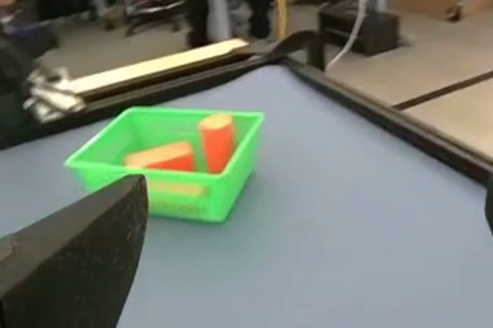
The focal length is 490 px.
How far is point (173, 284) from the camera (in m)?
0.354
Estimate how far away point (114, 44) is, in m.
3.600
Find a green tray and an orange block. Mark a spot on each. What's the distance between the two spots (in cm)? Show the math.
Green tray: at (195, 197), depth ≈ 40.0 cm
Orange block: at (168, 157), depth ≈ 45.9 cm
Difference across the image ≈ 4.4 cm
Depth difference = 45.9 - 40.0 = 5.9 cm
Distance = √(difference across the image² + depth difference²) = √(4.4² + 5.9²) = 7.4 cm
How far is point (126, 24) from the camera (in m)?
3.918
